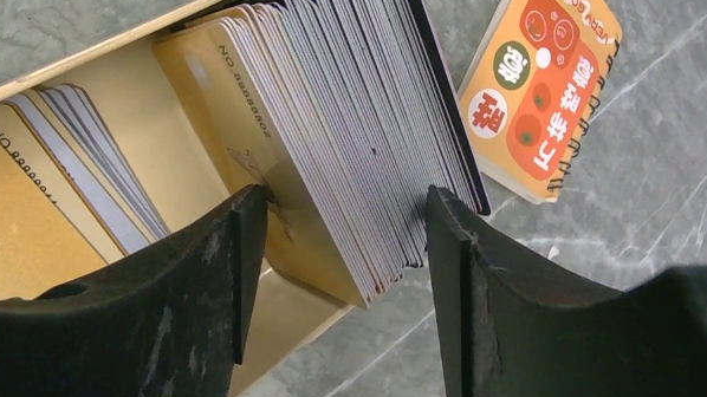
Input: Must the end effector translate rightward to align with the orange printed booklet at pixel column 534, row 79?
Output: Yes.
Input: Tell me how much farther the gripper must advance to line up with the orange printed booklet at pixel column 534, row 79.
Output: 9.4 centimetres.
